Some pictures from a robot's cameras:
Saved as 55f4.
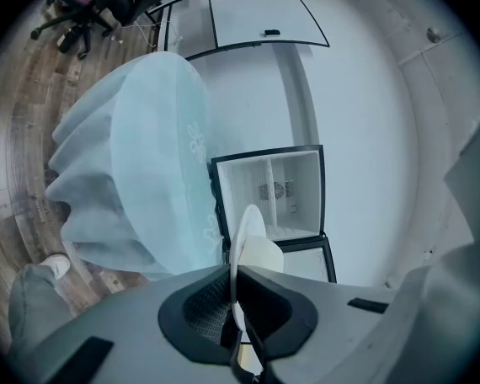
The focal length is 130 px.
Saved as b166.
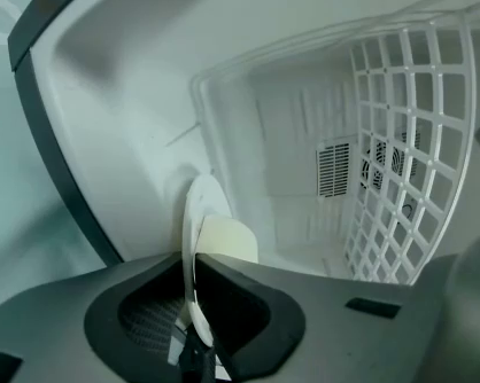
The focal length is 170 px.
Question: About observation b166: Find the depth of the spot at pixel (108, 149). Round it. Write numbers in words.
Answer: six centimetres

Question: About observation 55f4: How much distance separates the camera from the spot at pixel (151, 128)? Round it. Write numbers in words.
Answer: twenty-one centimetres

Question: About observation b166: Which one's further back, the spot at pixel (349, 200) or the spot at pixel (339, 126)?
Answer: the spot at pixel (349, 200)

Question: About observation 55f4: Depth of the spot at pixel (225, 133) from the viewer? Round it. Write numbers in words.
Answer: ninety-nine centimetres

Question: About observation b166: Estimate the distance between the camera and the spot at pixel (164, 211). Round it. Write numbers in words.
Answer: ten centimetres

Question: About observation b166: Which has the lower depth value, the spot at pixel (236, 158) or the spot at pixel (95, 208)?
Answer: the spot at pixel (95, 208)

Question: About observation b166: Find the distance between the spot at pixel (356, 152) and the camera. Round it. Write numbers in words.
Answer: twenty-four centimetres

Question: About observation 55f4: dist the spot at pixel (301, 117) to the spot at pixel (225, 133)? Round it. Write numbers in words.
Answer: sixty-five centimetres

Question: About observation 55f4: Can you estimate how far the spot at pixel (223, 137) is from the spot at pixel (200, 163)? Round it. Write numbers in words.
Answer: sixty-five centimetres

